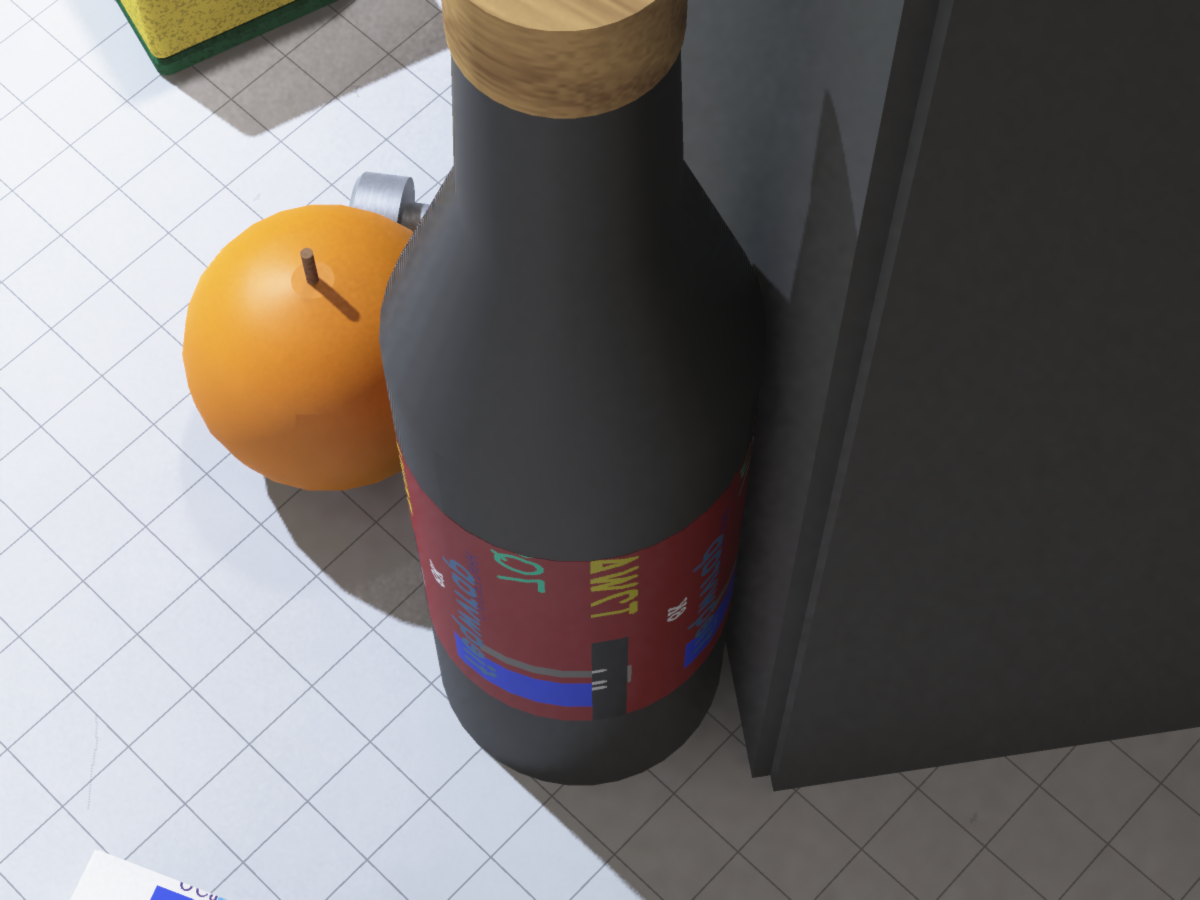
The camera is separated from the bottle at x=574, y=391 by 31 centimeters.
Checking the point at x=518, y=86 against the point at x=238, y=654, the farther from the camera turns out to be the point at x=238, y=654.
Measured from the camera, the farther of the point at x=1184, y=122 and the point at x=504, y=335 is the point at x=504, y=335.
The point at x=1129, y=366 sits 30 centimeters from the camera.
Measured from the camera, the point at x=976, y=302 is 27 centimeters away.
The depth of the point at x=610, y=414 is 31 centimeters.
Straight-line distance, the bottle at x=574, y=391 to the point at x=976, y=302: 6 centimeters.
